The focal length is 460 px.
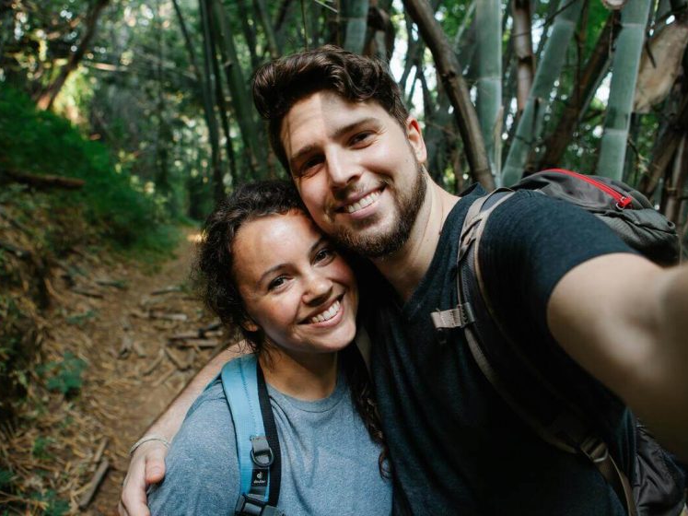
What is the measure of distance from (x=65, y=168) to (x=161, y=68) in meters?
3.68

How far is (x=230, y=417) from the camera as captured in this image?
1.32 meters

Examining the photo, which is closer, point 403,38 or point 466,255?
point 466,255

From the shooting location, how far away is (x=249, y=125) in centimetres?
290

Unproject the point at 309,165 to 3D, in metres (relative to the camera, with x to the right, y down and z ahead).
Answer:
(-0.11, -0.30, 1.48)

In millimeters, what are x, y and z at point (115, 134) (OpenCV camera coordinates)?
(-5215, -2808, 10572)

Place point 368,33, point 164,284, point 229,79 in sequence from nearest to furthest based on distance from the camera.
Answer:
1. point 368,33
2. point 229,79
3. point 164,284

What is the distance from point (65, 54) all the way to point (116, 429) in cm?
737

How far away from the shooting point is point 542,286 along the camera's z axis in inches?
28.0

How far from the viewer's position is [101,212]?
250 inches

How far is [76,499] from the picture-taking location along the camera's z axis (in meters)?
2.84

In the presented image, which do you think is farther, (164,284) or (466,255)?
(164,284)

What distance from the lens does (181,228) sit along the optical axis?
1109 centimetres

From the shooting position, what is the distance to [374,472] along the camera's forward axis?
1445mm

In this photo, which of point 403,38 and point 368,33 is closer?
point 368,33

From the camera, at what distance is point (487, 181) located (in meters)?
1.80

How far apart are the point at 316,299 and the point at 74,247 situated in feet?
16.9

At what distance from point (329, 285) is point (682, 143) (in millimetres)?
1745

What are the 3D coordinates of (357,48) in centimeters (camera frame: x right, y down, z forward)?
(7, -98, 215)

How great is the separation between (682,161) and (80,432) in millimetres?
4032

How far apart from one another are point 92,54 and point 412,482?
10851 millimetres

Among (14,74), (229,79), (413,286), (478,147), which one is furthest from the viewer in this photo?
(14,74)

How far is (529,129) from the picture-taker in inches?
78.0
